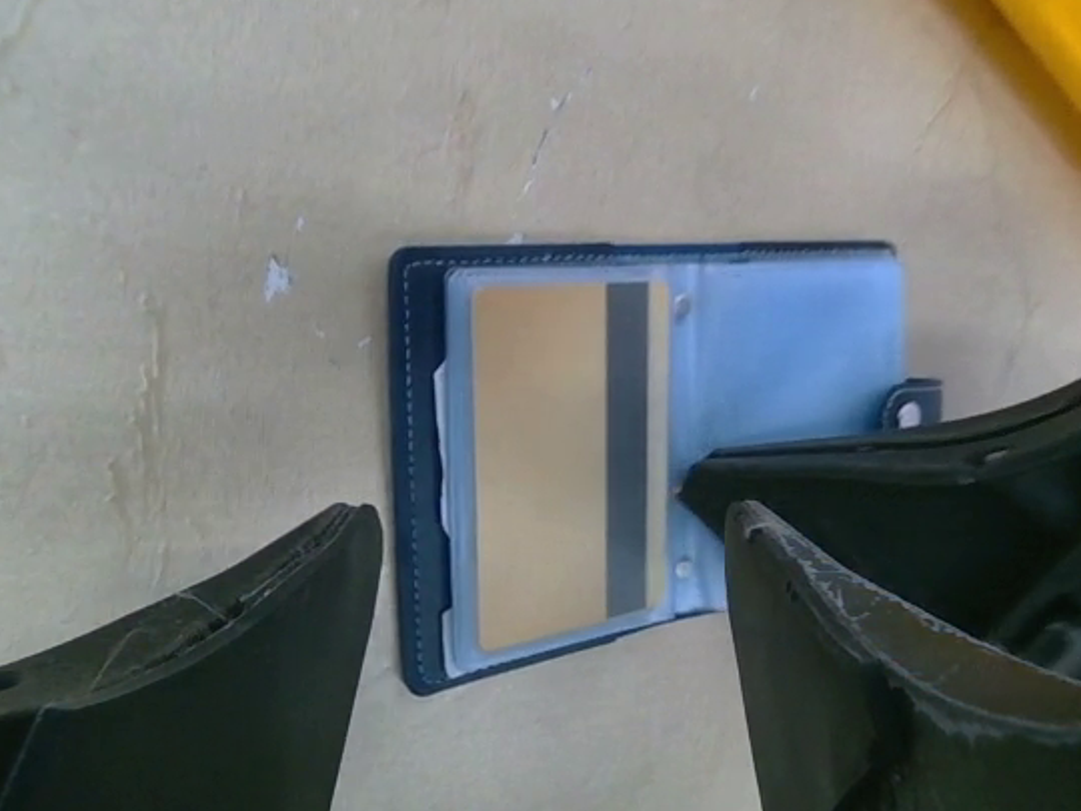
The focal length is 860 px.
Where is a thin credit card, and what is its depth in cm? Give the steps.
Location: (571, 339)
Endpoints: (571, 283), (571, 629)
Apparent size = 629 - 283 = 346 px
True size: about 8.6 cm
Distance from the camera = focal length * true size / apparent size = 860 * 8.6 / 346 = 21.4 cm
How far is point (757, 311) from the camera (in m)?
0.24
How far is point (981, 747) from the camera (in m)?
0.05
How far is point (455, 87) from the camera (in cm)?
19.4
